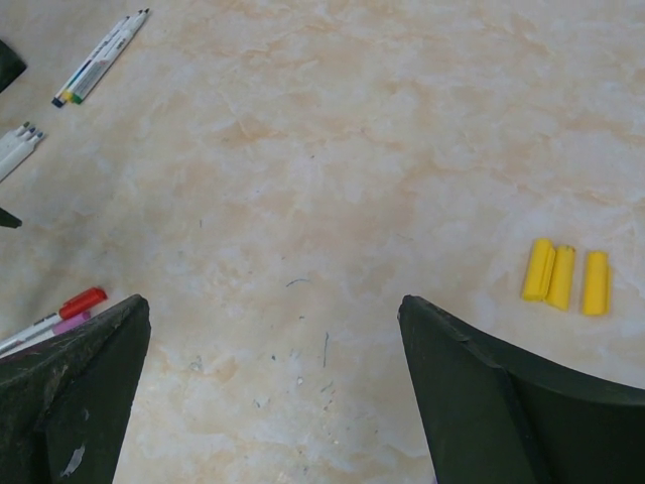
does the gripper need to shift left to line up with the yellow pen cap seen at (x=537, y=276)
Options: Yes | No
No
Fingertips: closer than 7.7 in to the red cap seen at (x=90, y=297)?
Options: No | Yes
No
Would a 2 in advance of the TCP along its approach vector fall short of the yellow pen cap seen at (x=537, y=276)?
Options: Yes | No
Yes
